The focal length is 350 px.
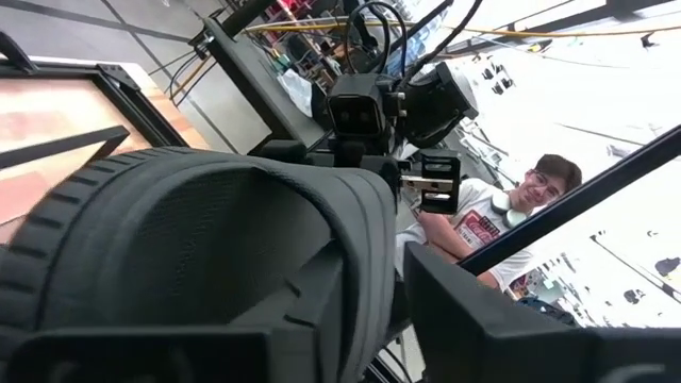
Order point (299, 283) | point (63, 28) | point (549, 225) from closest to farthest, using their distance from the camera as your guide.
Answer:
point (299, 283) < point (549, 225) < point (63, 28)

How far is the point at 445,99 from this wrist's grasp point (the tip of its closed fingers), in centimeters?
25.5

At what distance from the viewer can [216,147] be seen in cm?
261.8

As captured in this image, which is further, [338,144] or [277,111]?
[277,111]

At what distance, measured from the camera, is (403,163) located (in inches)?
11.62

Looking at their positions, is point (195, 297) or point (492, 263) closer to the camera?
point (195, 297)

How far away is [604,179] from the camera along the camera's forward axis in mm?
626

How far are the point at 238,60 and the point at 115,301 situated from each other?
38.31 inches

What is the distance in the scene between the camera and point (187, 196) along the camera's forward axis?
0.363ft

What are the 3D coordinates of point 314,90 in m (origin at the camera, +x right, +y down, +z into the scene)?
(-0.102, -0.361, 1.204)

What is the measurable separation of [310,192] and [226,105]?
3367mm

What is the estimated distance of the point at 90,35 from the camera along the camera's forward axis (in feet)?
7.223

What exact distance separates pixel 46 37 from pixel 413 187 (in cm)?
245.4

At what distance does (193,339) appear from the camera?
0.113 ft

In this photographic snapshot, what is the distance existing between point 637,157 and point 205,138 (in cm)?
250.5

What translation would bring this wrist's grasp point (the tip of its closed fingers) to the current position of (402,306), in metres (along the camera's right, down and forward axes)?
(0.115, 0.218, 0.617)

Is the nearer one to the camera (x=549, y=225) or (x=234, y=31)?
(x=549, y=225)

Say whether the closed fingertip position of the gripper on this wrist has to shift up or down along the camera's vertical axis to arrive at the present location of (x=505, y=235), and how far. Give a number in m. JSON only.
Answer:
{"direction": "down", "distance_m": 0.062}

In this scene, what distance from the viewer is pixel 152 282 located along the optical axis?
0.106 meters

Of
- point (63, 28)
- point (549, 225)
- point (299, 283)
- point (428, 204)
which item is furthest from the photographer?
point (63, 28)

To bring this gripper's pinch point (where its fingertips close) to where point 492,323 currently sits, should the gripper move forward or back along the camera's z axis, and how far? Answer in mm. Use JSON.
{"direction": "back", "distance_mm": 51}

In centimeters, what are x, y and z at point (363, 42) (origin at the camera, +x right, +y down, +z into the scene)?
(6.6, -51.1, 115.3)

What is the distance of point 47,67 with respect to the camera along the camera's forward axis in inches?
20.57

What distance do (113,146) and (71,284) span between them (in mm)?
317

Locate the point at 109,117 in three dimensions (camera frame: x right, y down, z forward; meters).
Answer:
(-0.411, -0.135, 0.598)

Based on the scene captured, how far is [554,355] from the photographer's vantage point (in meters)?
0.041

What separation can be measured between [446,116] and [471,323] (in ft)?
0.969
